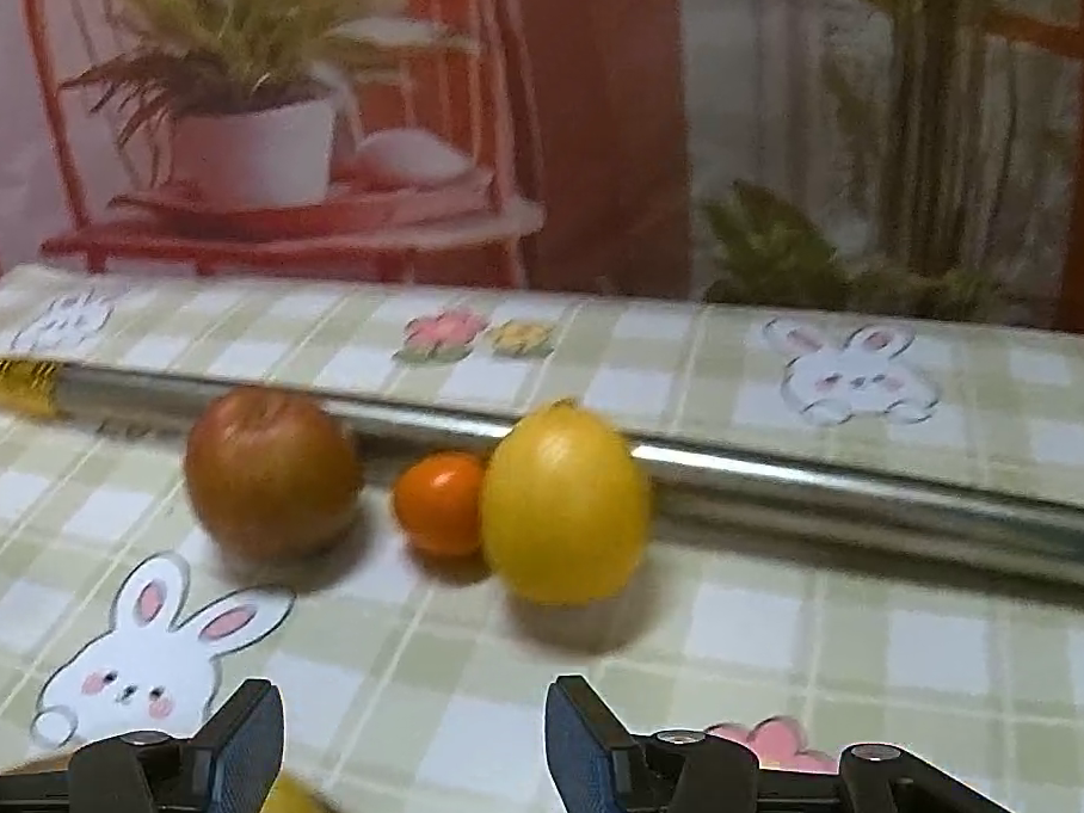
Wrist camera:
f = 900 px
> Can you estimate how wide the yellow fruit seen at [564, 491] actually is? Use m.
0.054
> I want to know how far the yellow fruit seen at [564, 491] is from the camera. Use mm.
273
